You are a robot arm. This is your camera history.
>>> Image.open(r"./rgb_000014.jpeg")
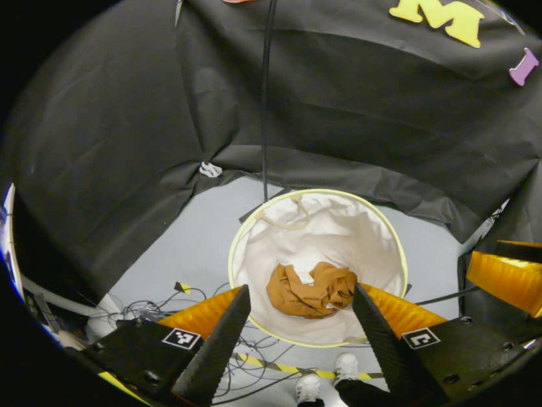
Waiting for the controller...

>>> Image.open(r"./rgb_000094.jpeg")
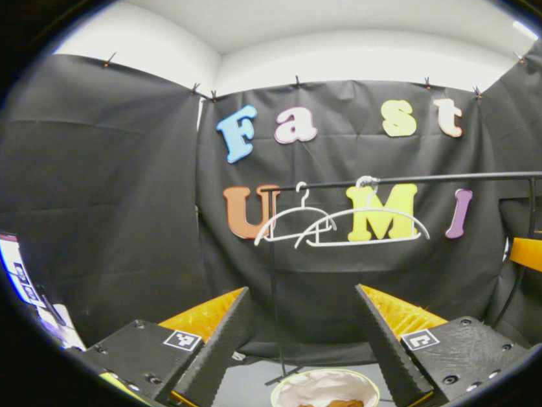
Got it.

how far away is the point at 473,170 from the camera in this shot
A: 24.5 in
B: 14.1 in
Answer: A: 24.5 in
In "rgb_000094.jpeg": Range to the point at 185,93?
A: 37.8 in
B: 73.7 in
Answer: A: 37.8 in
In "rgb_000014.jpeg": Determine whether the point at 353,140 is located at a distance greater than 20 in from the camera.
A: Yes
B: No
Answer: A: Yes
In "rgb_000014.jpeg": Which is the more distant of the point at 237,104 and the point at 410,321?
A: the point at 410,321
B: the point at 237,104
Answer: B: the point at 237,104
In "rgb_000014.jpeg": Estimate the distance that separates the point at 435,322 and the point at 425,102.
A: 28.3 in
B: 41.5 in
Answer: A: 28.3 in
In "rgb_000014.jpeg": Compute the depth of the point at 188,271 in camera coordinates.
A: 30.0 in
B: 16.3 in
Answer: A: 30.0 in
